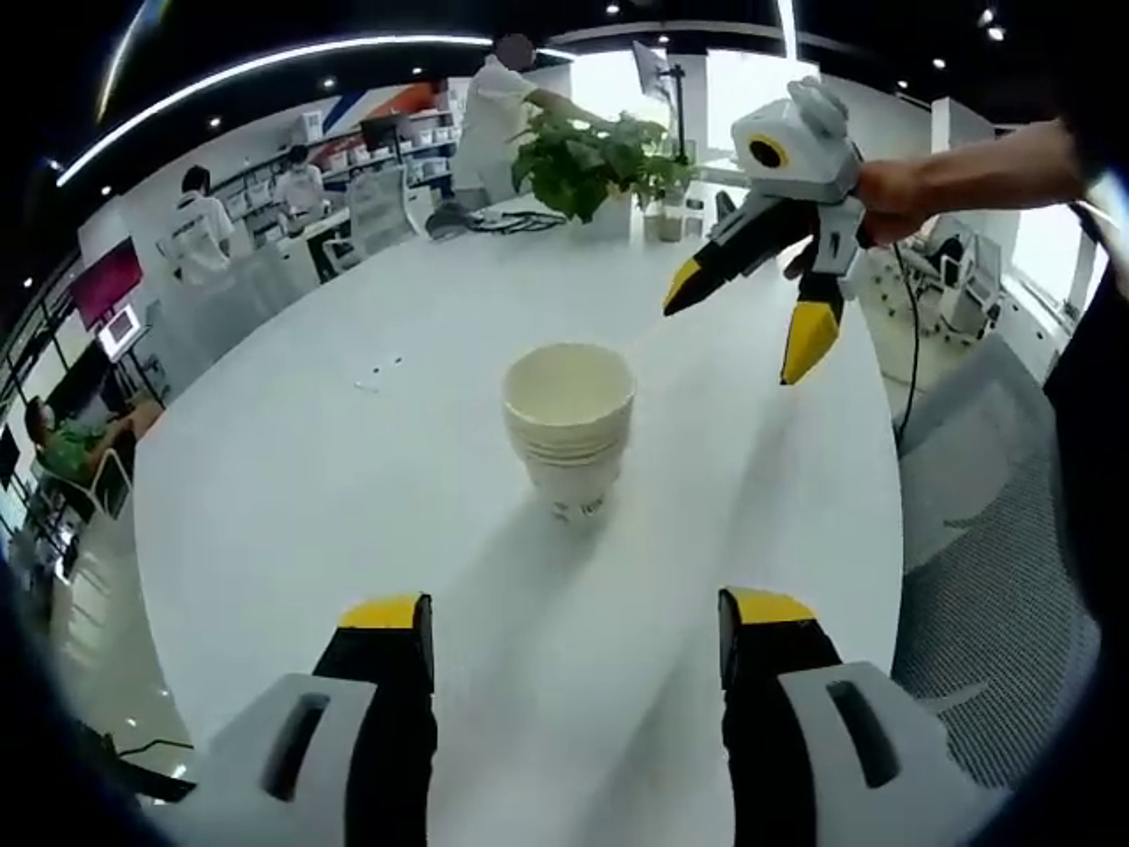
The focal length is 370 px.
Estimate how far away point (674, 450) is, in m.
0.316
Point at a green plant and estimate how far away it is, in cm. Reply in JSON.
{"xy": [574, 166], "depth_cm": 61.6}
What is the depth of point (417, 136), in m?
3.550
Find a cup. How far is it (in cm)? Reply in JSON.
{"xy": [570, 392], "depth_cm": 22.0}
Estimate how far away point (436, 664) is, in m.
0.194
